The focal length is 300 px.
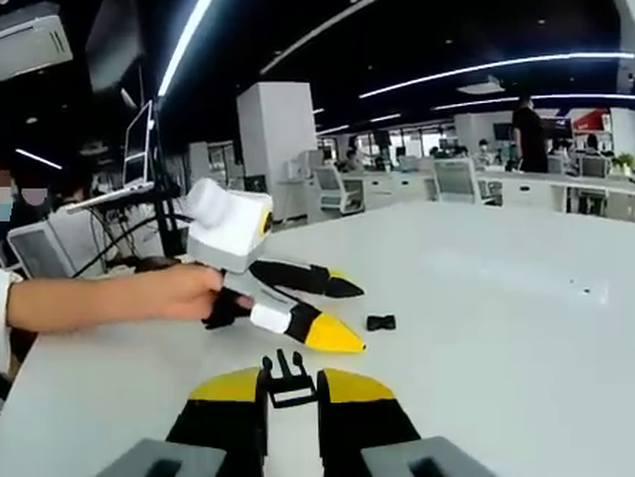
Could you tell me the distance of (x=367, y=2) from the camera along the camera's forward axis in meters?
2.578

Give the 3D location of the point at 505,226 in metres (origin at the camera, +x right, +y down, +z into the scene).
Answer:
(0.450, -0.030, 0.617)

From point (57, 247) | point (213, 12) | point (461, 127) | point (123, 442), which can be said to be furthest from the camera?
point (461, 127)

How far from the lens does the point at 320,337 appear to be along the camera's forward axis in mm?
234

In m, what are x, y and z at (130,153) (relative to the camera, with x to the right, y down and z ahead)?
(-0.642, -0.300, 0.872)

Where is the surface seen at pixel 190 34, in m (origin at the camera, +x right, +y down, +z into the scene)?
(-1.350, -2.269, 2.559)

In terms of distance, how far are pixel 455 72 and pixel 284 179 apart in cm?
363.0

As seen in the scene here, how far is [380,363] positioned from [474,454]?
4.62 inches

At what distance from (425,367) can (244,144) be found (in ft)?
18.431

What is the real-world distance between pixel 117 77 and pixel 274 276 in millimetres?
896

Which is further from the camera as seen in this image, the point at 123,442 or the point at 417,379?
the point at 417,379

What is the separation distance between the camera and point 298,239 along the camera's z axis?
0.711 metres

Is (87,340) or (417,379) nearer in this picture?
(417,379)

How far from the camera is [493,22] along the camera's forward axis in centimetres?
276.9

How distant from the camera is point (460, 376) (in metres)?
0.196

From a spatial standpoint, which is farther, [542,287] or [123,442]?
[542,287]

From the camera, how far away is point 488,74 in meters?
4.323

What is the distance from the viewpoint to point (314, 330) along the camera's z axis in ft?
0.769

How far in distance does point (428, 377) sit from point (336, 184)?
347.1 centimetres

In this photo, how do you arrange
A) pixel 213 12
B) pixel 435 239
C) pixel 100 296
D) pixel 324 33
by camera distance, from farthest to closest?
pixel 324 33, pixel 213 12, pixel 435 239, pixel 100 296

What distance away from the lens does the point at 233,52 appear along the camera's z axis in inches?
144.66

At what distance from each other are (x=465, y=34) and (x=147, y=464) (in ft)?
16.262

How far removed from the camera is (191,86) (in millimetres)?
4513
